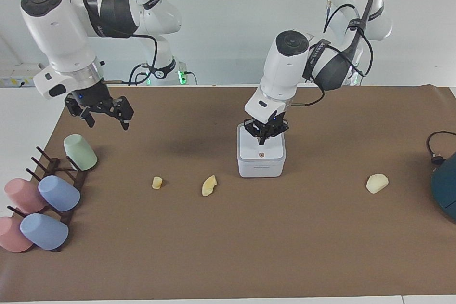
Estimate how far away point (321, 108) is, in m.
1.184
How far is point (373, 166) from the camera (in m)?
1.021
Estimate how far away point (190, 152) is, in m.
1.044
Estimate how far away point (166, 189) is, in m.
0.963
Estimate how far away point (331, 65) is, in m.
0.651
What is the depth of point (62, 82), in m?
0.591
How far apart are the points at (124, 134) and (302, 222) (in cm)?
70.4
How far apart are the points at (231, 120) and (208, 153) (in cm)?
17.1
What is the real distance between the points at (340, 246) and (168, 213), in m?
0.529
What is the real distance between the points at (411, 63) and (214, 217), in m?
1.786
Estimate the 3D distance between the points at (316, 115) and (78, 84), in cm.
82.0
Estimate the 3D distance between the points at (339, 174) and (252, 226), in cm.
35.1
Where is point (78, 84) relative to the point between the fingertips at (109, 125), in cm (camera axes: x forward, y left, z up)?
-17.3, -2.1, 7.5
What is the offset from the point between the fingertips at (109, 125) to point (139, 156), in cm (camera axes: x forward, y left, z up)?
24.8, 1.7, -9.3
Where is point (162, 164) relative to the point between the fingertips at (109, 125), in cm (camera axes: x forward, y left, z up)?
23.2, -6.9, -11.7
